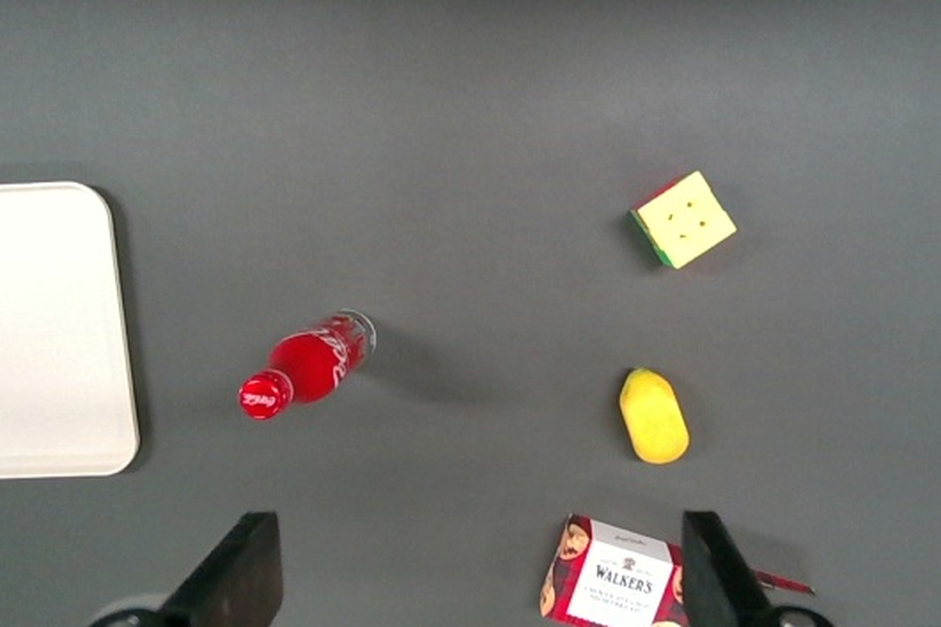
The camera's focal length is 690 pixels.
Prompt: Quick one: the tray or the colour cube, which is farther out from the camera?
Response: the tray

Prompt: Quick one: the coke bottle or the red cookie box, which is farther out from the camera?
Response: the red cookie box

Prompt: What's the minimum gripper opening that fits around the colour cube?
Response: approx. 2.4 inches

